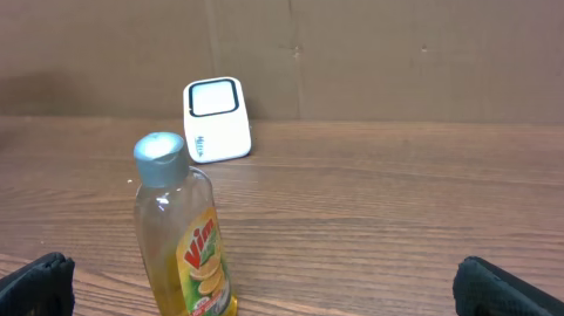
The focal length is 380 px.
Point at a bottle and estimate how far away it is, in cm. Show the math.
Position in the image: (178, 237)
Endpoints: (139, 249), (219, 231)
Span in the image = √((219 − 139)² + (249 − 231)²) = 82 px
Real span ≈ 5.3 cm
Distance = focal length × real span / span in the image = 380 × 5.3 / 82 = 24.6 cm
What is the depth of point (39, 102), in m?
0.832
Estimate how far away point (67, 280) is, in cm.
9.4
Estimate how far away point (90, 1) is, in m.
0.683
